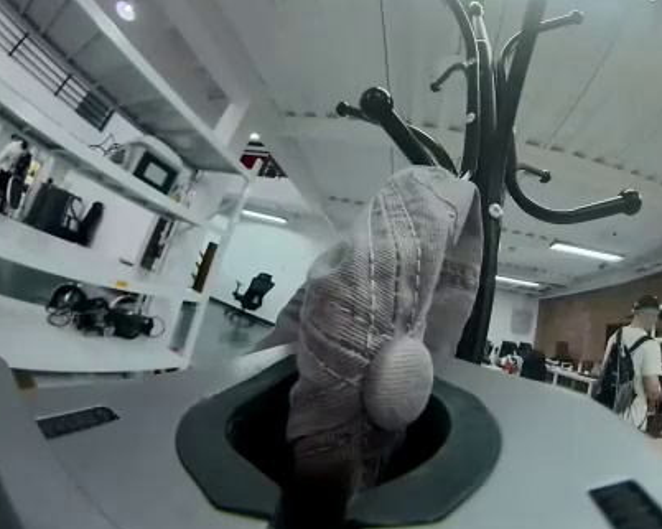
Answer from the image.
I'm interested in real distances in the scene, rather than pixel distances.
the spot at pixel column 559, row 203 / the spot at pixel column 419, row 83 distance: 221.4 cm.
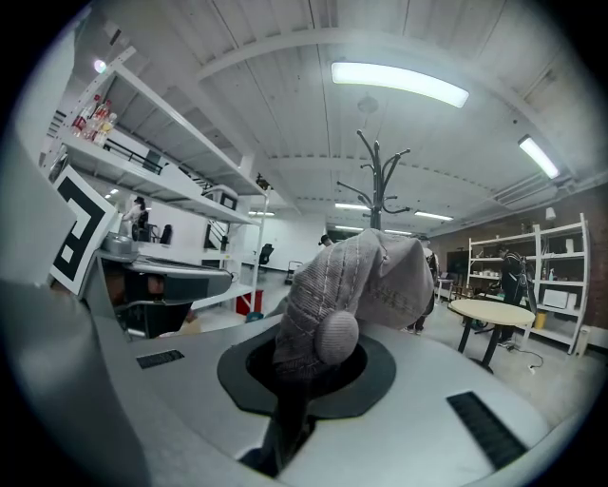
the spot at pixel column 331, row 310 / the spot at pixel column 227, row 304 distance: 235.6 cm.
